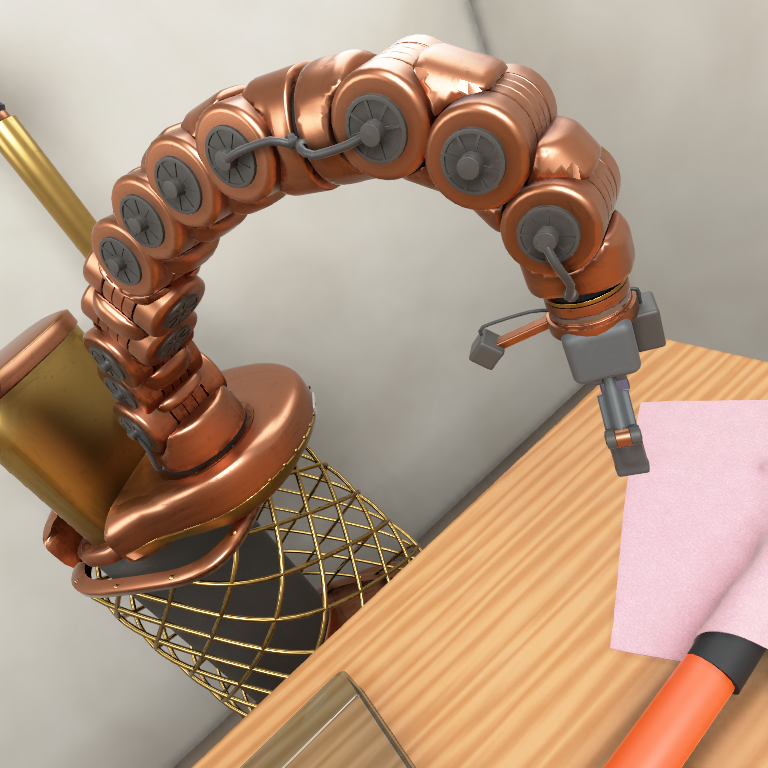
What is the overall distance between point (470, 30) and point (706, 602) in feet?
4.511

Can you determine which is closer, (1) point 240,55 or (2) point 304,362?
(1) point 240,55

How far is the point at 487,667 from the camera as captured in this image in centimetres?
63.7

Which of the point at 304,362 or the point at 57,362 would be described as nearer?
the point at 57,362

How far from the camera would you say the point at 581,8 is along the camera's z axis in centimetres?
117.5

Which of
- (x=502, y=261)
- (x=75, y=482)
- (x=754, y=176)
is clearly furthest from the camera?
(x=502, y=261)

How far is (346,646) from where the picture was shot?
2.423 feet

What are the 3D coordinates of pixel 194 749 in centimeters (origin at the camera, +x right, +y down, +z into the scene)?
(-52.0, 100.4, 156.2)

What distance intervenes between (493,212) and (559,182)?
0.165 feet

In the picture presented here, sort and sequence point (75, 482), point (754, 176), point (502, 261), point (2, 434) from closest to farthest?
point (2, 434), point (75, 482), point (754, 176), point (502, 261)

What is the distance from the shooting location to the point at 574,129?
1.213 ft

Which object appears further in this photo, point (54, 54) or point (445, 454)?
point (445, 454)

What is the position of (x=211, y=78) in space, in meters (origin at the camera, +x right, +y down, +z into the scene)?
(-0.346, -0.612, 1.140)

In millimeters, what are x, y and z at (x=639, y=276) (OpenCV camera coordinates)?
(682, -287, 1519)

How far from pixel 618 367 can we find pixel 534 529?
37.3 cm

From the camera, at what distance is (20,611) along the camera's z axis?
48.44 inches

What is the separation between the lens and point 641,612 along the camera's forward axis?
610 mm

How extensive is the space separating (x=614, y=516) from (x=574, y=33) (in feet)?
3.470

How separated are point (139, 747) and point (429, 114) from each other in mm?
1709

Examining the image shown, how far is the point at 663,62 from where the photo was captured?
1.115 meters

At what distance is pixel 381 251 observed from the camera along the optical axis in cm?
144.6

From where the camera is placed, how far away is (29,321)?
3.585 ft

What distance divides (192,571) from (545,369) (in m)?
1.355
